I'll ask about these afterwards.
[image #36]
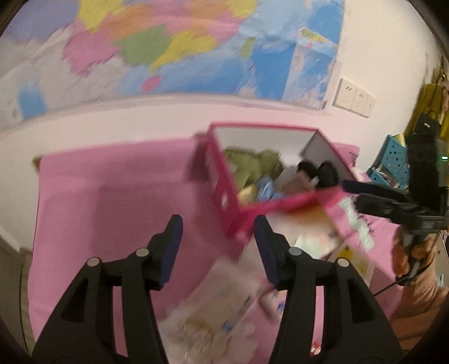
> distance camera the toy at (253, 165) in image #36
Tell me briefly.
It's about 30.5 centimetres away.
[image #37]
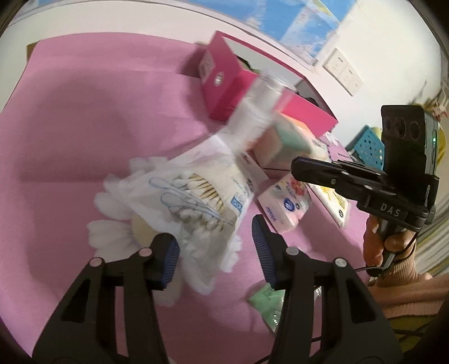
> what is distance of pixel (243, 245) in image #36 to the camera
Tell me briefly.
25.8 centimetres from the camera.
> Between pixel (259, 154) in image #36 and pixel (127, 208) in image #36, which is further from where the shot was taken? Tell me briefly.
Pixel (259, 154) in image #36 is further.
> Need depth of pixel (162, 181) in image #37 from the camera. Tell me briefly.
14.1 centimetres.
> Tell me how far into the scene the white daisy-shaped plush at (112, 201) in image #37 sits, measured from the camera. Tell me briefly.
Depth: 12.6 centimetres.
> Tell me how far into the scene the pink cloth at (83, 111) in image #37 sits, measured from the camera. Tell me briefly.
Around 15.6 centimetres.
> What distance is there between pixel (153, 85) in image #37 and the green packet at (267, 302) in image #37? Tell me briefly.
About 32.5 centimetres, straight-line.
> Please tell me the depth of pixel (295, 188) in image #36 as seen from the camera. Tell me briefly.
The camera is 30.5 centimetres from pixel (295, 188) in image #36.
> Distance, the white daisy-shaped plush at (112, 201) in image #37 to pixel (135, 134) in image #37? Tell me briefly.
Around 8.3 centimetres, point to point.
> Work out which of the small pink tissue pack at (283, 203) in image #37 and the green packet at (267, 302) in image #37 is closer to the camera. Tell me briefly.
The closer one is the green packet.
